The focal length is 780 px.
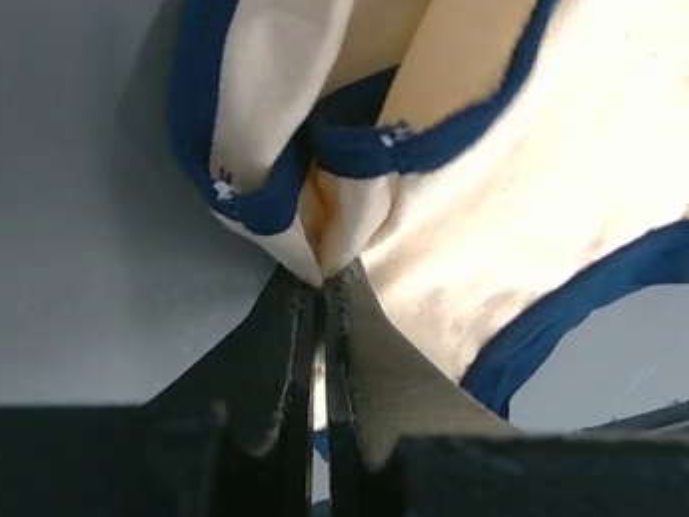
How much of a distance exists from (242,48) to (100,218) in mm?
37

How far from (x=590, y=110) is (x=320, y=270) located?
0.07 m

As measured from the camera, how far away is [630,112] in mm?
158

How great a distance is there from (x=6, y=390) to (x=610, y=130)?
12.6cm

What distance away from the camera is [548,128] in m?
0.15

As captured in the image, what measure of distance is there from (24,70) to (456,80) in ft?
0.21

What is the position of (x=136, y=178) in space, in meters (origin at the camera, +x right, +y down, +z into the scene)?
(-0.034, -0.013, 0.125)

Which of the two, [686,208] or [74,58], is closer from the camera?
[74,58]

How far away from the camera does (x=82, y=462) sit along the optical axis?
0.03m

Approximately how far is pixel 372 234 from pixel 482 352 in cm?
4.8

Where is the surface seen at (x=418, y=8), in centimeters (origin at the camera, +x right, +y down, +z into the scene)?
(1.2, -4.2, 12.7)

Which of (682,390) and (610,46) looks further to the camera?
(682,390)

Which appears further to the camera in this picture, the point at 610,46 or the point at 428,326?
the point at 428,326

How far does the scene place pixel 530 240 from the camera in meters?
0.17

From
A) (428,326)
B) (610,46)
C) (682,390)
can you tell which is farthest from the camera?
(682,390)

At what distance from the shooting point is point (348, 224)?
0.13 m

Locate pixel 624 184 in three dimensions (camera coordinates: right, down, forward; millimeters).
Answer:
(60, -16, 168)

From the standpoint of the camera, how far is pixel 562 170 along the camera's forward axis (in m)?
0.16

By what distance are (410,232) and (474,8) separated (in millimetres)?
46

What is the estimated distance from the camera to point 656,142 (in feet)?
0.54

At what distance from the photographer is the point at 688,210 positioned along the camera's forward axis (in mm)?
180

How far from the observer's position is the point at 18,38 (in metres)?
0.10

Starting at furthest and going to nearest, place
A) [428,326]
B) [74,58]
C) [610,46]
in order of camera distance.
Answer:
[428,326], [610,46], [74,58]
